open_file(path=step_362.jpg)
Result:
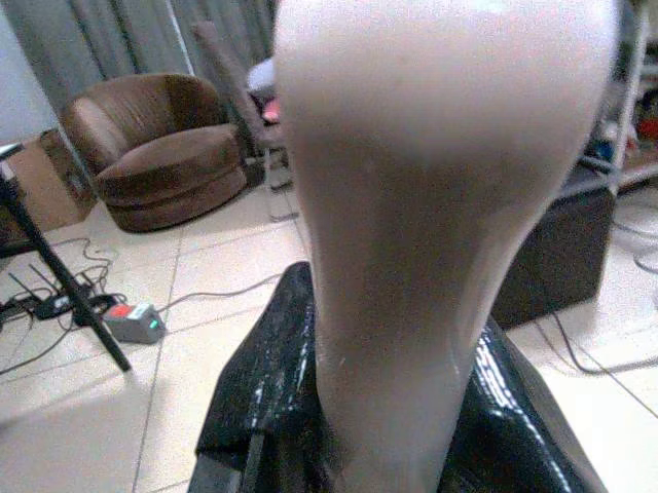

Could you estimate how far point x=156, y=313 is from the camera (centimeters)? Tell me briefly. Close to 125.7 centimetres.
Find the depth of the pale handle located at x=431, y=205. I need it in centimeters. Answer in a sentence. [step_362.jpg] It's roughly 5.5 centimetres from the lens.
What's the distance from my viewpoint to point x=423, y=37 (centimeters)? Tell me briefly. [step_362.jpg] Somewhere near 4.5 centimetres.
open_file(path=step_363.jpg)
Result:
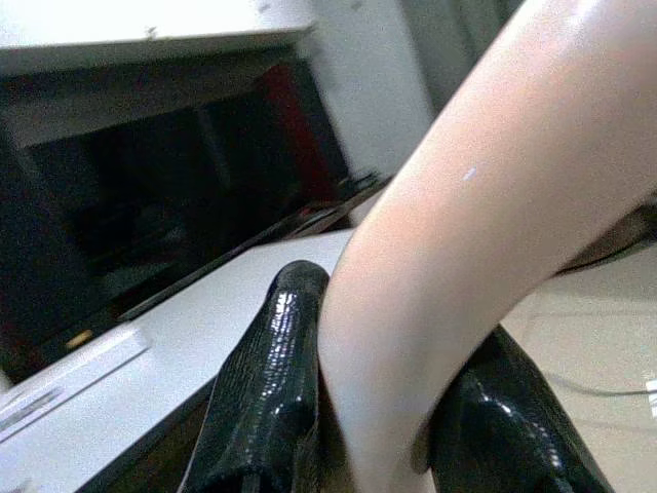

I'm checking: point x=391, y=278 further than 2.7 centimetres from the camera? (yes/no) Yes.
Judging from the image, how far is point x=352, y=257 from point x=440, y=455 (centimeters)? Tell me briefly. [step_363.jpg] Somewhere around 3.3 centimetres.
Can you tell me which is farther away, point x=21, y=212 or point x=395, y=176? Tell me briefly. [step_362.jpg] Point x=21, y=212, I'd say.
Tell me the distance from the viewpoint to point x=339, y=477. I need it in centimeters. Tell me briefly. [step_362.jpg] About 6.4 centimetres from the camera.
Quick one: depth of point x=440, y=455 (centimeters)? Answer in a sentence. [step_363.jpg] It's roughly 6.3 centimetres from the lens.
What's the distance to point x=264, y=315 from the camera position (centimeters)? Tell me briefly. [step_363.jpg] Close to 6.7 centimetres.
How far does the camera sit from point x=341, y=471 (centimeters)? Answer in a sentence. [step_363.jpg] Point x=341, y=471 sits about 6.4 centimetres away.
